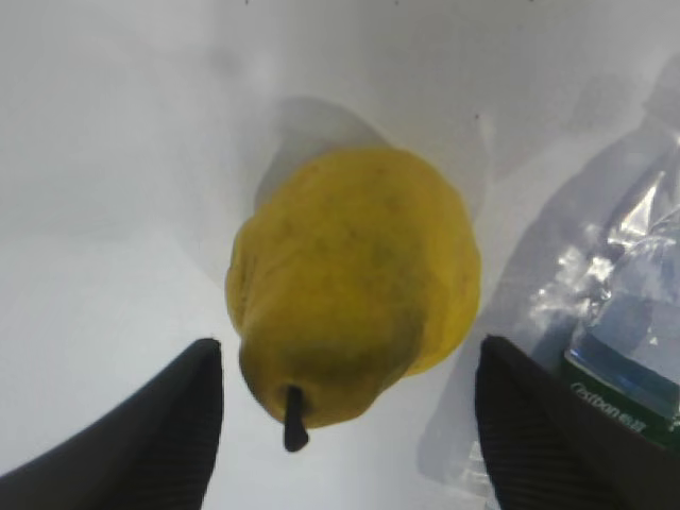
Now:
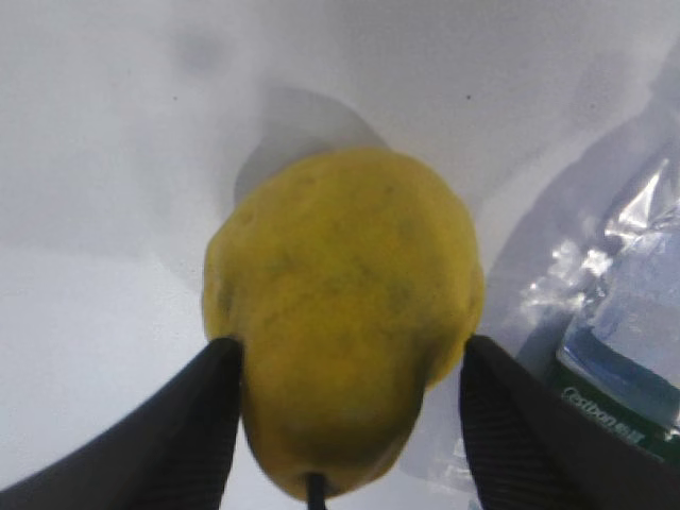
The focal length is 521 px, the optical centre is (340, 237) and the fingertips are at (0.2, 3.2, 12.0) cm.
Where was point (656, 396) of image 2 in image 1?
[657, 389]
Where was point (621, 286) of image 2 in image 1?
[622, 288]
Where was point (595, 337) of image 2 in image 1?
[599, 336]
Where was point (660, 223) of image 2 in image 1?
[658, 228]
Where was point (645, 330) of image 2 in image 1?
[646, 329]
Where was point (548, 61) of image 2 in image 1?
[550, 81]
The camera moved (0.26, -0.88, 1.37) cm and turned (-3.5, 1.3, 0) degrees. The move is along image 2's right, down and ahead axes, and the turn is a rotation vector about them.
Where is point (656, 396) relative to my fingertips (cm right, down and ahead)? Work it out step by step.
Match in image 1: (657, 389)
Lens distortion: small
Corrected for the turn = (657, 389) rotated by (3.5, -1.3, 0) degrees = (636, 353)
Shift in y = 353 - 396 = -43 px
Pixels from centre = 353 - 237 = 116 px
Depth = (focal length · move down - pixels from centre · move ahead) / shift = (521 · (-0.88) - 116 · 1.37) / (-43) = (-458.48 - 158.92) / (-43) = -617.4 / (-43) = 14.4 cm
Right of the camera = (x - centre x) · depth / focal length = (656 - 340) · 14.4 / 521 = 8.7 cm
Down from the camera = (y - centre y) · depth / focal length = (396 - 237) · 14.4 / 521 = 4.4 cm
From the fingertips = (right, down, depth) - fingertips = (8.7, 4.4, 14.4) - (0.2, 3.2, 12.0) = (8.5, 1.2, 2.4) cm
Between the fingers? no
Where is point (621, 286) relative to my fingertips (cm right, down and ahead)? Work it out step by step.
Match in image 1: (622, 288)
Lens distortion: small
Corrected for the turn = (622, 288) rotated by (3.5, -1.3, 0) degrees = (606, 256)
Shift in y = 256 - 286 = -30 px
Pixels from centre = 256 - 237 = 19 px
Depth = (focal length · move down - pixels from centre · move ahead) / shift = (521 · (-0.88) - 19 · 1.37) / (-30) = (-458.48 - 26.03) / (-30) = -484.51 / (-30) = 16.2 cm
Right of the camera = (x - centre x) · depth / focal length = (621 - 340) · 16.2 / 521 = 8.7 cm
Down from the camera = (y - centre y) · depth / focal length = (286 - 237) · 16.2 / 521 = 1.5 cm
From the fingertips = (right, down, depth) - fingertips = (8.7, 1.5, 16.2) - (0.2, 3.2, 12.0) = (8.5, -1.7, 4.2) cm
Between the fingers? no
